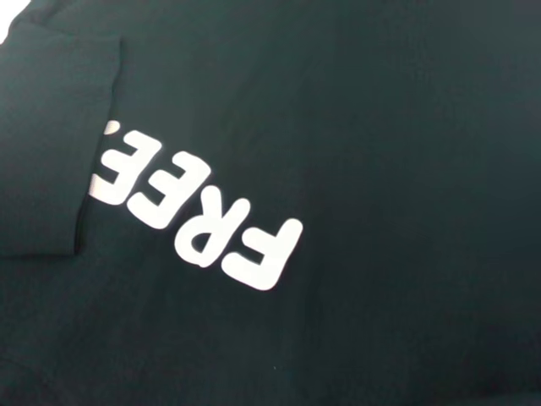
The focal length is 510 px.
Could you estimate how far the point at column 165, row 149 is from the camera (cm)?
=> 34.5 cm.
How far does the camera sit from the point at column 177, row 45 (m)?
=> 0.390 m.
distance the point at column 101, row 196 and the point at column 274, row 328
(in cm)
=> 14.6 cm.
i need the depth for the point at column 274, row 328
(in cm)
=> 27.5 cm.
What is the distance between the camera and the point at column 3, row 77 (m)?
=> 0.407 m.
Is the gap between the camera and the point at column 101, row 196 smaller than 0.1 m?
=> Nope.
